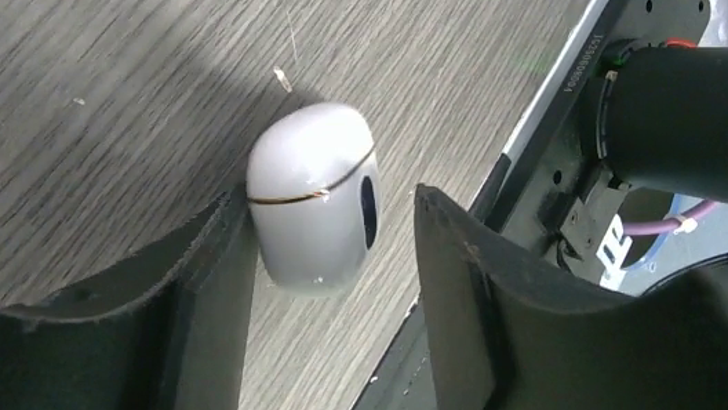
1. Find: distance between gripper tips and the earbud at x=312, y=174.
~2.5 centimeters.
